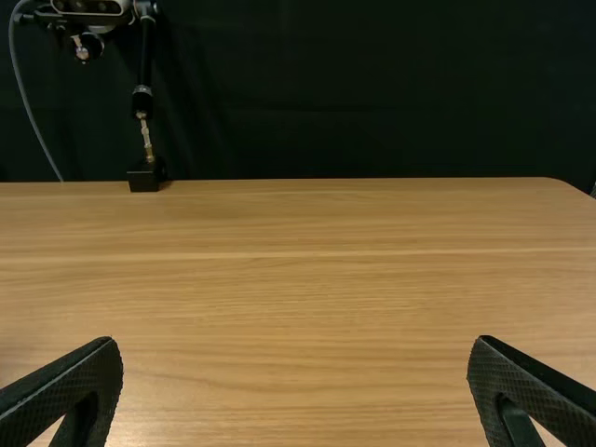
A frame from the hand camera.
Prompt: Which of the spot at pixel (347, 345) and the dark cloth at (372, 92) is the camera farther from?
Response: Between the spot at pixel (347, 345) and the dark cloth at (372, 92), the object deeper in the scene is the dark cloth at (372, 92).

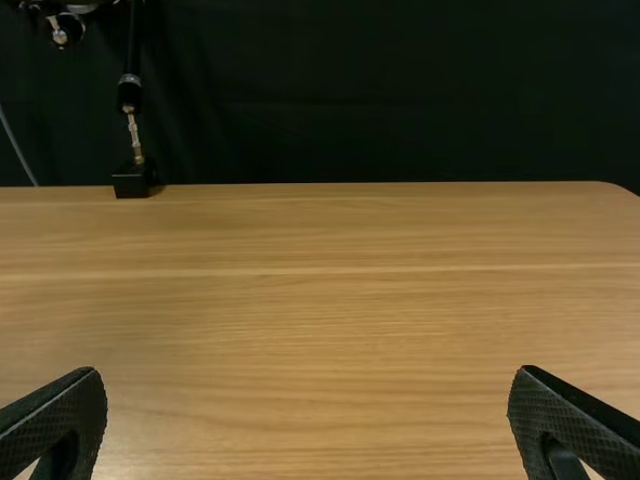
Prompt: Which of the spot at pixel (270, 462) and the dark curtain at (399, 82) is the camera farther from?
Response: Between the spot at pixel (270, 462) and the dark curtain at (399, 82), the object deeper in the scene is the dark curtain at (399, 82).

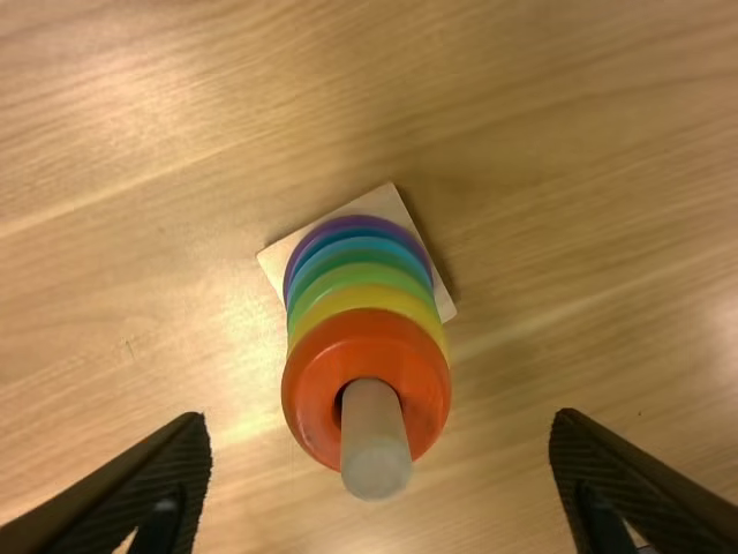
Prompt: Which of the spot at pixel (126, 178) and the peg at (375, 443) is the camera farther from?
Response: Between the spot at pixel (126, 178) and the peg at (375, 443), the object deeper in the scene is the spot at pixel (126, 178).

